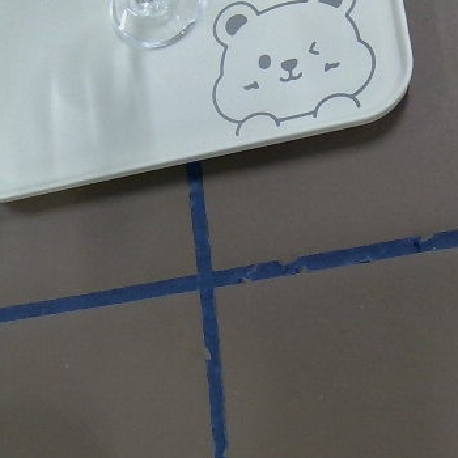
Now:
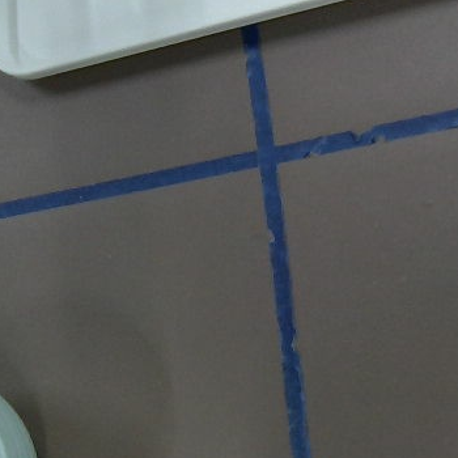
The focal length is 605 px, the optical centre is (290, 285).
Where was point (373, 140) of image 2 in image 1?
[297, 270]
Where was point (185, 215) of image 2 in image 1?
[133, 331]
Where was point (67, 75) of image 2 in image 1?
[33, 198]
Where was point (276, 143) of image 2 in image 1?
[214, 268]
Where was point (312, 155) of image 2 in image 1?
[244, 281]
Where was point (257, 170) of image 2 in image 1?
[196, 293]
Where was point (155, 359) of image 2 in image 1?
out of view
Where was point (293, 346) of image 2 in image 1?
[225, 455]
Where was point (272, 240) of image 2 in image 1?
[209, 357]
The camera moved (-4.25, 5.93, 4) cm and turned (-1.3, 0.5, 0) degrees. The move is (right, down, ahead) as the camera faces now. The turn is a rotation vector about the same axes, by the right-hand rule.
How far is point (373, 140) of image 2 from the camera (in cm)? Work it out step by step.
Same point in image 1: (297, 270)
Lens distortion: small
Without the rotation = (297, 270) rotated by (1.3, -0.5, 0) degrees = (292, 256)
Disparity in y = 256 − 140 = 116 px
Pixels from centre = 256 − 285 = -29 px
Depth = (focal length × move down − pixels from centre × move ahead) / disparity = (605 × 5.93 − (-29) × 4) / 116 = (3587.65 − (-116)) / 116 = 3703.65 / 116 = 31.9 cm
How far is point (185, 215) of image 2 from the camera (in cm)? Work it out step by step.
Same point in image 1: (133, 331)
Lens distortion: small
Without the rotation = (133, 331) rotated by (1.3, -0.5, 0) degrees = (128, 317)
Disparity in y = 317 − 215 = 102 px
Pixels from centre = 317 − 285 = 32 px
Depth = (focal length × move down − pixels from centre × move ahead) / disparity = (605 × 5.93 − 32 × 4) / 102 = (3587.65 − 128) / 102 = 3459.65 / 102 = 33.9 cm
